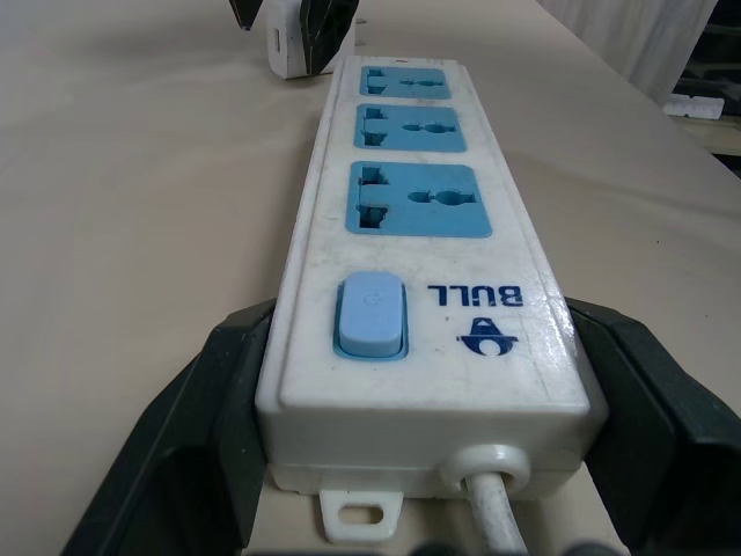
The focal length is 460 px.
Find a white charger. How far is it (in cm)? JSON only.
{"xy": [428, 371], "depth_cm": 7.5}
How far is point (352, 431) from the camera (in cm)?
7.3
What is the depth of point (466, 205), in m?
0.112
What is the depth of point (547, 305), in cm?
8.5
